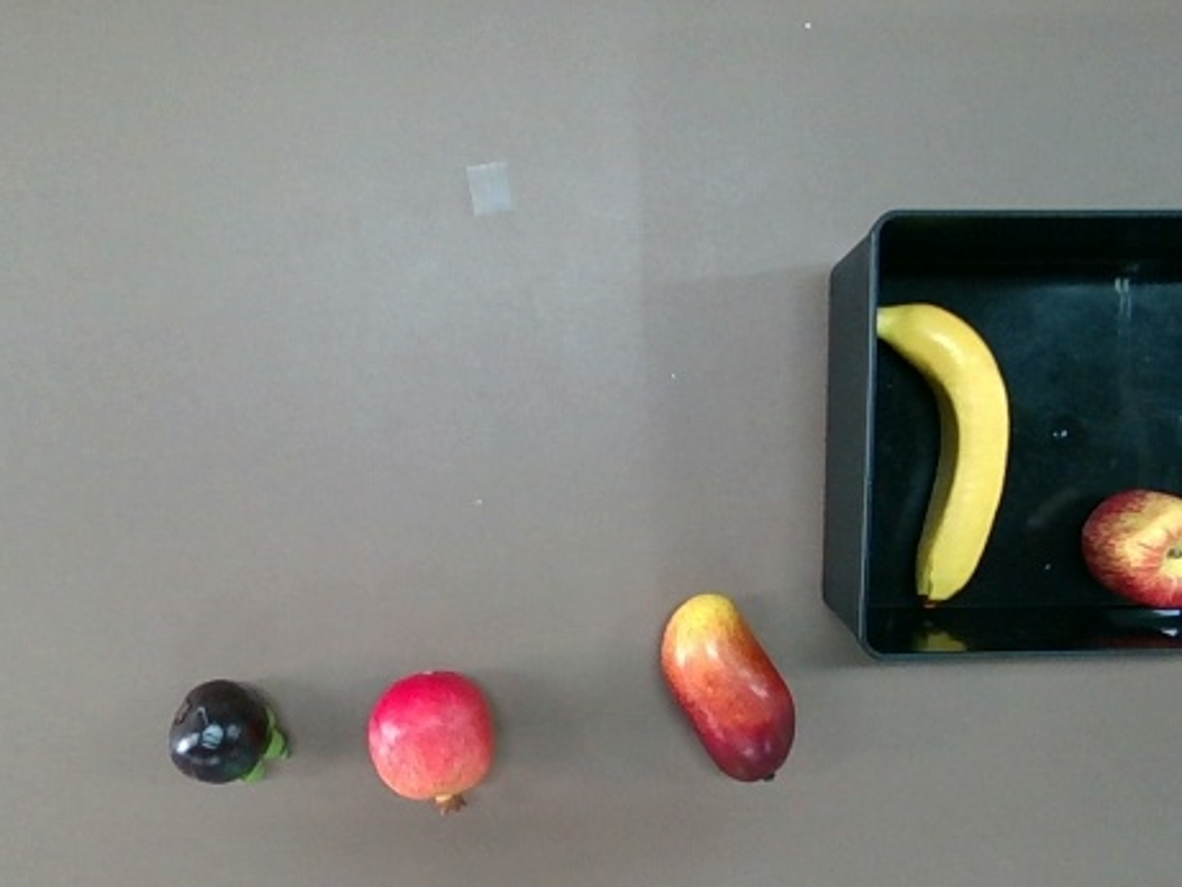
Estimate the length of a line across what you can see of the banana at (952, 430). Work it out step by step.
True size ≈ 16.2 cm
Opposite edges: (933, 307), (974, 571)
Apparent size = √((974 − 933)² + (571 − 307)²) = 267 px
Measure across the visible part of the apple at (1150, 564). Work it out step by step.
True size ≈ 6.8 cm
Opposite edges: (1141, 604), (1169, 492)
Apparent size = √((1169 − 1141)² + (604 − 492)²) = 115 px
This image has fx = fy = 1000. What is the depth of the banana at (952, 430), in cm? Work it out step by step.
Distance = focal length × true size ÷ apparent size = 1000 × 16.2 ÷ 267 = 60.7 cm
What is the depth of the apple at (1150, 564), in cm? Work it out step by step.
Distance = focal length × true size ÷ apparent size = 1000 × 6.8 ÷ 115 = 59.1 cm
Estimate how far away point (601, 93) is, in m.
0.598
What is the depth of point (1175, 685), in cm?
65.6
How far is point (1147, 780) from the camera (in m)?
0.663
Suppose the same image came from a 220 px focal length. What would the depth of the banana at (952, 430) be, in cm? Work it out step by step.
Distance = focal length × true size ÷ apparent size = 220 × 16.2 ÷ 267 = 13.3 cm
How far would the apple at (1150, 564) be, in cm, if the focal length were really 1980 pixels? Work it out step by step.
Distance = focal length × true size ÷ apparent size = 1980 × 6.8 ÷ 115 = 117.1 cm
